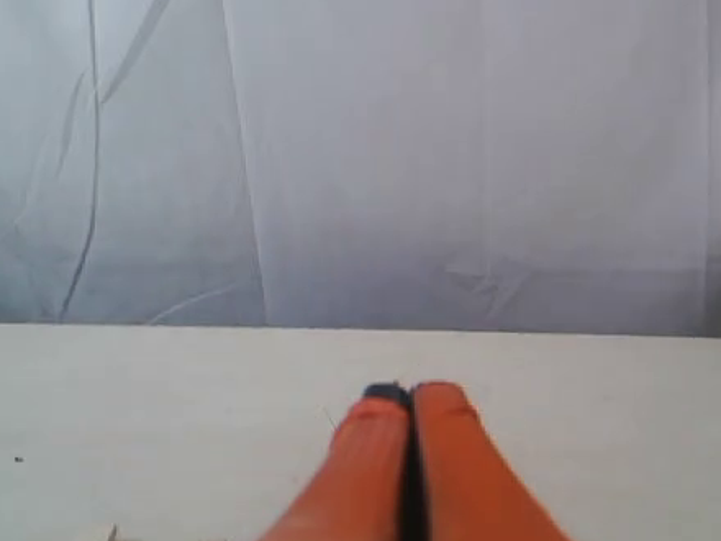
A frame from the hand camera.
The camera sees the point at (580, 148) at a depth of 752 mm.
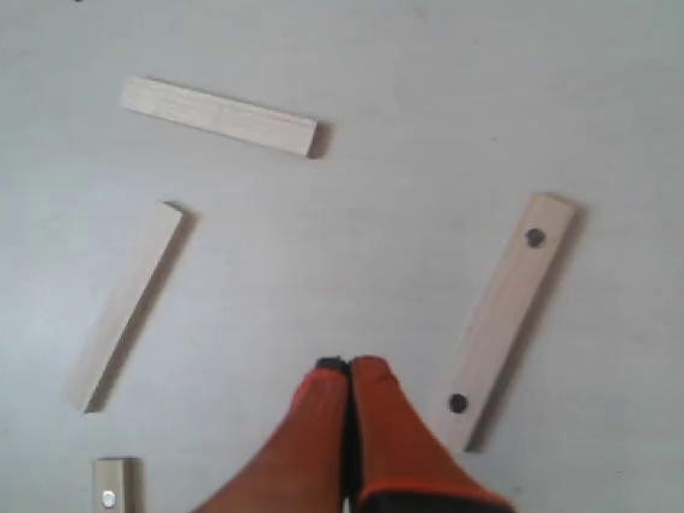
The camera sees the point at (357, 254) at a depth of 263 mm.
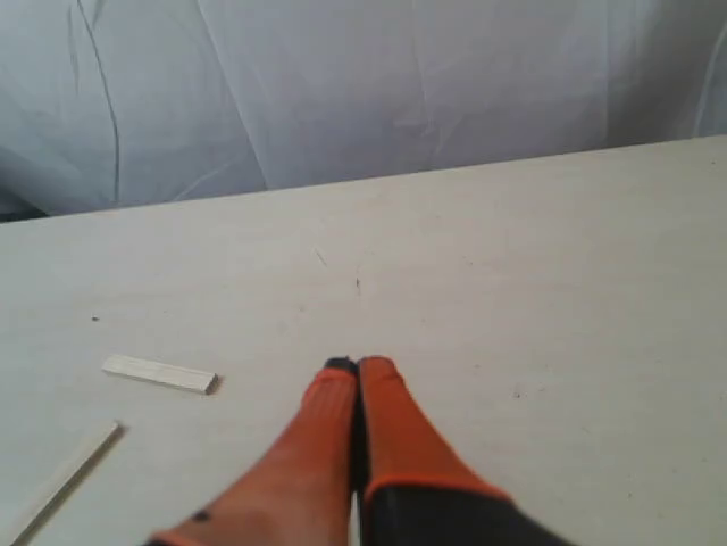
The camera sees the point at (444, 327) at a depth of 473 mm.
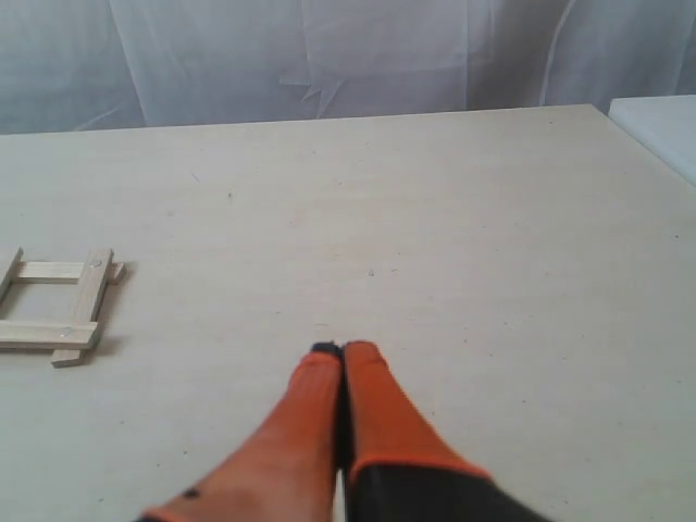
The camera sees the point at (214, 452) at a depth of 293 mm.
